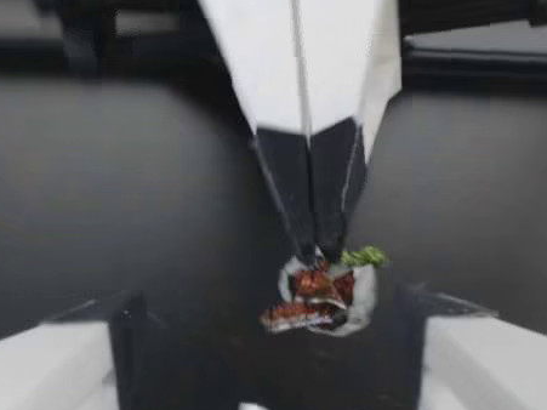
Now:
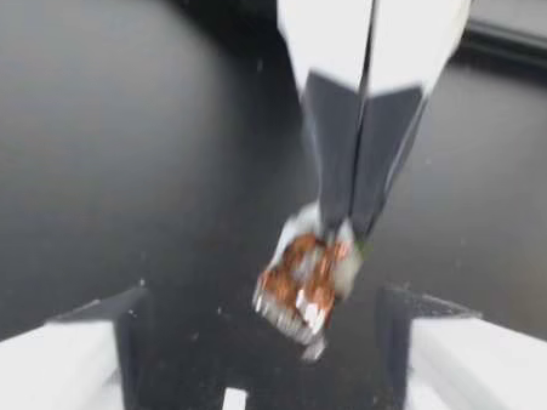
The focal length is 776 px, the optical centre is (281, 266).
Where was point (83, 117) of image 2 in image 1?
[97, 190]
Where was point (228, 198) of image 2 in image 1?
[233, 241]
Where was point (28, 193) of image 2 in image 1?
[56, 263]
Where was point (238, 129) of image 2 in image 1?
[237, 179]
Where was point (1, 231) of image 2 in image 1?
[36, 298]
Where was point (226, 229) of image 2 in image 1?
[234, 268]
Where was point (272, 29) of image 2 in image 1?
hidden
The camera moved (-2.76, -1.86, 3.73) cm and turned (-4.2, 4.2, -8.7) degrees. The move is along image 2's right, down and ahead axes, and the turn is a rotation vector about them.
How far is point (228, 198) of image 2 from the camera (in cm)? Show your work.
Same point in image 1: (233, 241)
Lens distortion: small
Corrected for the turn = (233, 241) rotated by (4.2, -4.2, 8.7) degrees = (184, 172)
Parallax in x = 184 - 228 = -44 px
Pixels from centre = 184 - 281 = -97 px
Depth = (focal length * move right - pixels from centre * move ahead) / parallax = (776 * (-2.76) - (-97) * 3.73) / (-44) = (-2141.76 - (-361.81)) / (-44) = -1779.95 / (-44) = 40.5 cm
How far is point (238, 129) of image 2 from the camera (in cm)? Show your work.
Same point in image 1: (237, 179)
Lens distortion: small
Corrected for the turn = (237, 179) rotated by (4.2, -4.2, 8.7) degrees = (197, 110)
Parallax in x = 197 - 238 = -41 px
Pixels from centre = 197 - 281 = -84 px
Depth = (focal length * move right - pixels from centre * move ahead) / parallax = (776 * (-2.76) - (-84) * 3.73) / (-41) = (-2141.76 - (-313.32)) / (-41) = -1828.44 / (-41) = 44.6 cm
